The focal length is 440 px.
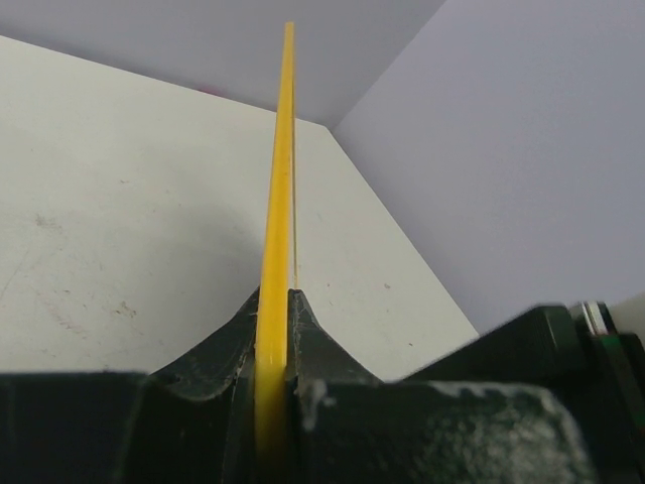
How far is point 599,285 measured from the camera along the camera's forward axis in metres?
0.681

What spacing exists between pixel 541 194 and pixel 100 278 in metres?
0.666

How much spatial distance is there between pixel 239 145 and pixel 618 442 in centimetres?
58.0

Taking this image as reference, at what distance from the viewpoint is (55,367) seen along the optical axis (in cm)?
27.7

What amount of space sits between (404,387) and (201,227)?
1.476 feet

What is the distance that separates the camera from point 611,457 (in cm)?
12.9

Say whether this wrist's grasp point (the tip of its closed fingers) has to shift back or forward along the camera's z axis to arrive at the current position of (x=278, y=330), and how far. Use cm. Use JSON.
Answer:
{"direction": "back", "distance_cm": 5.1}

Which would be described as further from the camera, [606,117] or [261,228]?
[606,117]

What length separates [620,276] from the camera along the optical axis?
0.666 metres

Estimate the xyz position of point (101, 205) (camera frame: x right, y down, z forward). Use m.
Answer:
(-0.204, -0.034, 0.390)

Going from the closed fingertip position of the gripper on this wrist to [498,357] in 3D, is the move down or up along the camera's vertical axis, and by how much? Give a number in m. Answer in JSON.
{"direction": "down", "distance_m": 0.022}

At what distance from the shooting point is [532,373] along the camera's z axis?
143 mm

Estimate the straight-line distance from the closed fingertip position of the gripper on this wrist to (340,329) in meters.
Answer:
0.372

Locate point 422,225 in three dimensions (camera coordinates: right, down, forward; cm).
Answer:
(19.1, -3.2, 85.2)

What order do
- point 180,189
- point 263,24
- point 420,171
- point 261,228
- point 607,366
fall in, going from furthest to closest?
point 420,171, point 263,24, point 261,228, point 180,189, point 607,366

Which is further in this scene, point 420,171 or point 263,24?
point 420,171

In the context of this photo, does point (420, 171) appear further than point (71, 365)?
Yes

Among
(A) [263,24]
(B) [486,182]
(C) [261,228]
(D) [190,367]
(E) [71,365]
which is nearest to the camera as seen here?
(D) [190,367]

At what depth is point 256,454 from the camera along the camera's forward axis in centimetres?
8.6

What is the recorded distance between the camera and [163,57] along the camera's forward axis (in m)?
0.597

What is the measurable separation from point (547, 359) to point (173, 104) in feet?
1.869

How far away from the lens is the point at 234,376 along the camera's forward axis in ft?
0.243

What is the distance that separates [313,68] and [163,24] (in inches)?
11.53

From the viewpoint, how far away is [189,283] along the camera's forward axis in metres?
0.401

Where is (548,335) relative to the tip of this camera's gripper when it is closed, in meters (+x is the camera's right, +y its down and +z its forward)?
(0.085, 0.011, -0.008)

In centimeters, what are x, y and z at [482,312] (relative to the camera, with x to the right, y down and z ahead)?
(28.1, 12.4, 78.7)

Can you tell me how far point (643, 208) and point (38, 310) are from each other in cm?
75.3
